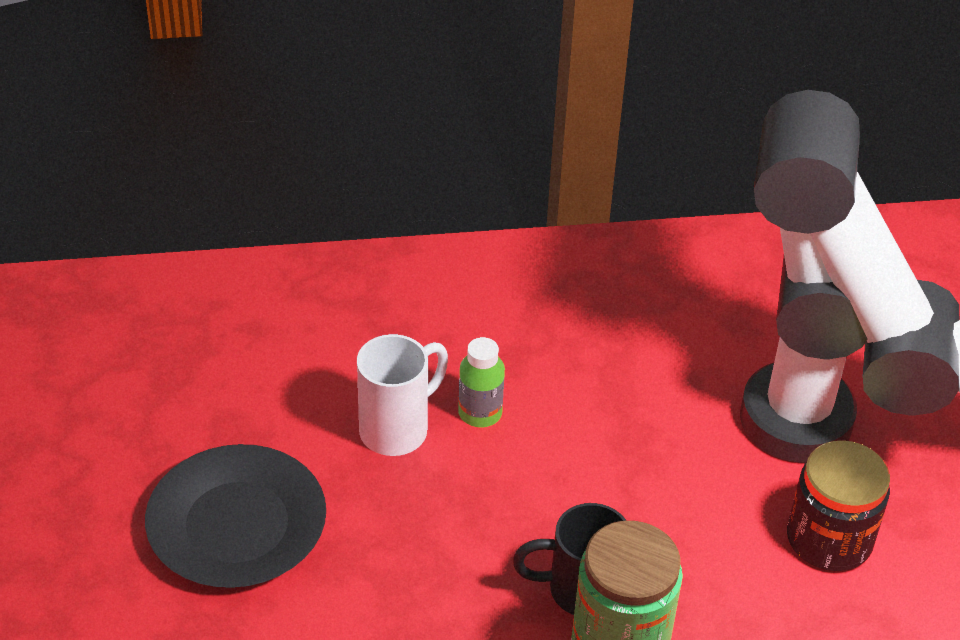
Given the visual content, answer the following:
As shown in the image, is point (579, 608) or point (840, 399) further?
point (840, 399)

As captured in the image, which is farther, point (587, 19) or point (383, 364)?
point (587, 19)

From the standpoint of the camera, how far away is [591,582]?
1.486 m

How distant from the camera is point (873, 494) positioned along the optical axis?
1607 millimetres

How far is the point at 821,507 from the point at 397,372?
1.432 feet

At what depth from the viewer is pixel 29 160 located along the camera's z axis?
3.431 metres

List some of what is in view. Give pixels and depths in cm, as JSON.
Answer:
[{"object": "jar", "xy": [839, 505], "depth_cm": 160.4}]

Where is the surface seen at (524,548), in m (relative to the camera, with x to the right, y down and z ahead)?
(0.040, 0.206, 1.598)

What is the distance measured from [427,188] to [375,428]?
5.621ft

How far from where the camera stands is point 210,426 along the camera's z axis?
1.776 meters

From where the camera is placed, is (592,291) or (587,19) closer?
(592,291)

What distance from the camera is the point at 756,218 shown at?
2014 mm

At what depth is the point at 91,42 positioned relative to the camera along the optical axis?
3.695 meters

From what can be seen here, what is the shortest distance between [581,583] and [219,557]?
36.6 cm

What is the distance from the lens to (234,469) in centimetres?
172.6

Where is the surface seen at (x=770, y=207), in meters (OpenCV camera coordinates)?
(0.253, -0.098, 1.548)

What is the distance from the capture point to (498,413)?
5.851 feet

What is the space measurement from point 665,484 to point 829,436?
168 mm
